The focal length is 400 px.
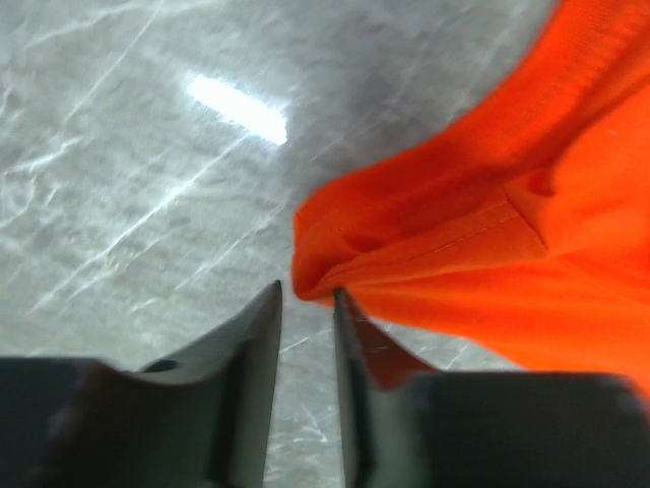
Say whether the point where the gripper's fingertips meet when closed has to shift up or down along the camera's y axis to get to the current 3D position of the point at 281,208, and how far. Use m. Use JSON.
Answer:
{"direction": "up", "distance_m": 0.035}

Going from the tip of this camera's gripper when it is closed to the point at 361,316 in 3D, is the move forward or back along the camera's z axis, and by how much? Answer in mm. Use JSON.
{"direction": "back", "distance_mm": 39}

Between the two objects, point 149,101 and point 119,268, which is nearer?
point 149,101

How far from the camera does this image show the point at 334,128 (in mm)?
162

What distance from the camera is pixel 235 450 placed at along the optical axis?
0.076 metres

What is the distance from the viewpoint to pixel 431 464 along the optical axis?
0.107 feet

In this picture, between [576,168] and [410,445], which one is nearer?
[410,445]

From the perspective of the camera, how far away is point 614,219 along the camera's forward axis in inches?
6.39

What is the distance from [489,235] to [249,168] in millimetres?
106

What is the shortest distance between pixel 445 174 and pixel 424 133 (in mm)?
19

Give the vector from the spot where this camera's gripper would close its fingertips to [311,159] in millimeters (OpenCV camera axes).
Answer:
(1, -55, 21)

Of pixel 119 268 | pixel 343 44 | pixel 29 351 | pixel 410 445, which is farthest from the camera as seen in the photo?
pixel 29 351

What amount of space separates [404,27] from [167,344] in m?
0.207

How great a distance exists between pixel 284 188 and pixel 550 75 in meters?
0.112

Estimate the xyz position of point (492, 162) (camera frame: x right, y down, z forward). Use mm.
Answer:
(68, -34, 160)

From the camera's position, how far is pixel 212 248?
19.7 cm

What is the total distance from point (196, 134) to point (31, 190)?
0.088 m

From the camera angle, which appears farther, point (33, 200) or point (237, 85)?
point (33, 200)

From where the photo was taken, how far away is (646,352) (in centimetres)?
20.0

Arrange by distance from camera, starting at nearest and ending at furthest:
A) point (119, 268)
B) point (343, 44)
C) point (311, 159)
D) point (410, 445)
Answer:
point (410, 445) → point (343, 44) → point (311, 159) → point (119, 268)

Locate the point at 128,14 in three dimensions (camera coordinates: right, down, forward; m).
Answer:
(-0.071, -0.085, 0.143)

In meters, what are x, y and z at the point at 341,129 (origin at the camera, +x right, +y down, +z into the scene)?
(0.007, -0.048, 0.162)

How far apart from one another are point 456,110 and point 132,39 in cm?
12.7

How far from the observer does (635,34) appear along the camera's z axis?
13.4 cm

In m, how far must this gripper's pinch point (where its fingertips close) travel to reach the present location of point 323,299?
0.033

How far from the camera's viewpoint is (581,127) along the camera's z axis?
147 millimetres

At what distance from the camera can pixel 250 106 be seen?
159 millimetres
